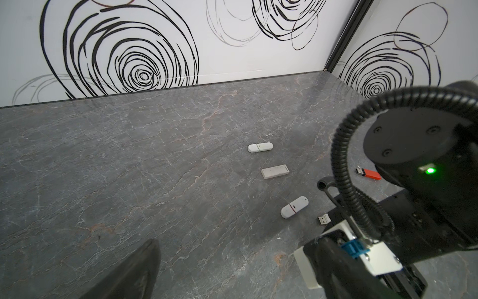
After mirroring the image left-to-right, on which side of the gripper, left or right, would the flat rectangular white drive at column 274, row 172 sit?
Options: left | right
Answer:
left
If the gripper moved a little to the left in this view, would it get closer to the striped drive at column 294, row 206?
Options: no | yes
Answer:
no
